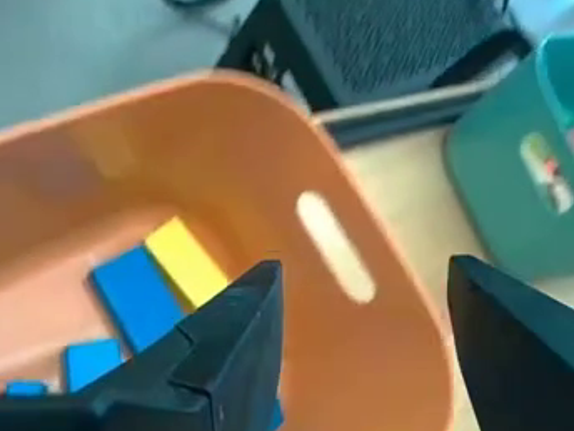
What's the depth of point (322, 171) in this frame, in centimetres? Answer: 24.9 centimeters.
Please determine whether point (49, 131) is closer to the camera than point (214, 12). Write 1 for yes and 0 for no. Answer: 1
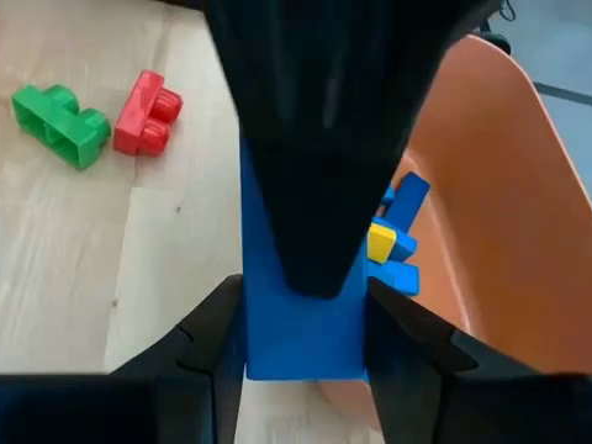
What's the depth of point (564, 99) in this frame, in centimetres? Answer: 193.1 centimeters.
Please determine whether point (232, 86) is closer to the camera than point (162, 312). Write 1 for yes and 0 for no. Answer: 1
